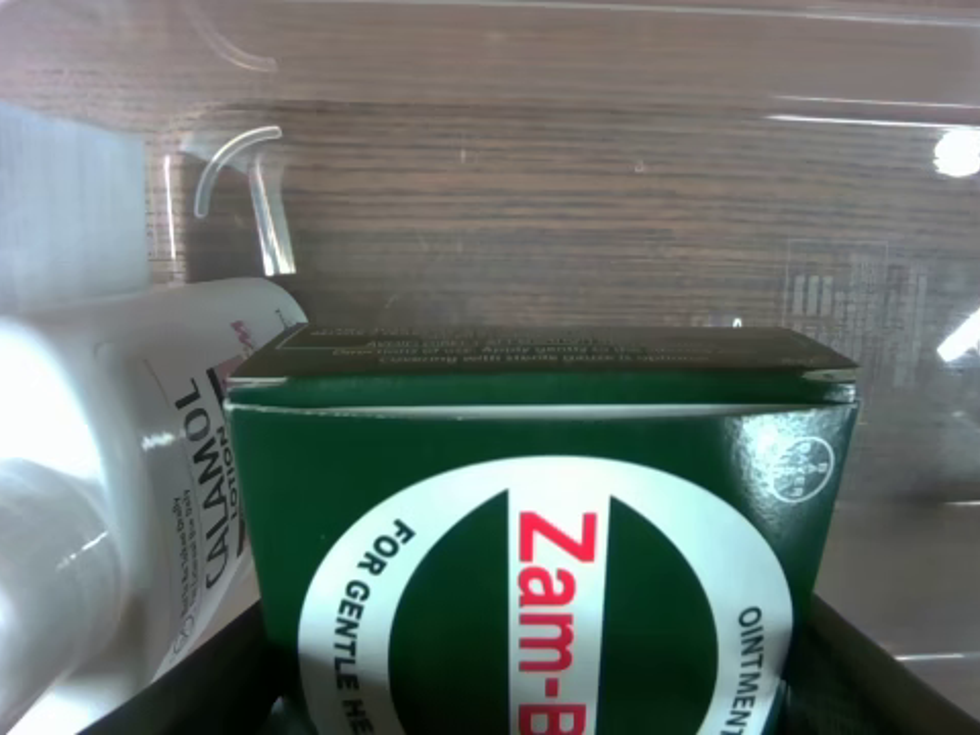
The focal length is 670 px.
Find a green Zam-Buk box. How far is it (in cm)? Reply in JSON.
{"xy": [537, 499], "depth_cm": 6.4}
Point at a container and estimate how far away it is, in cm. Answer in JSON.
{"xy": [874, 174], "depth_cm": 18.4}
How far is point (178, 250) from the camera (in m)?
0.174
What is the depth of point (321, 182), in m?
0.174
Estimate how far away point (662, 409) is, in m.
0.062
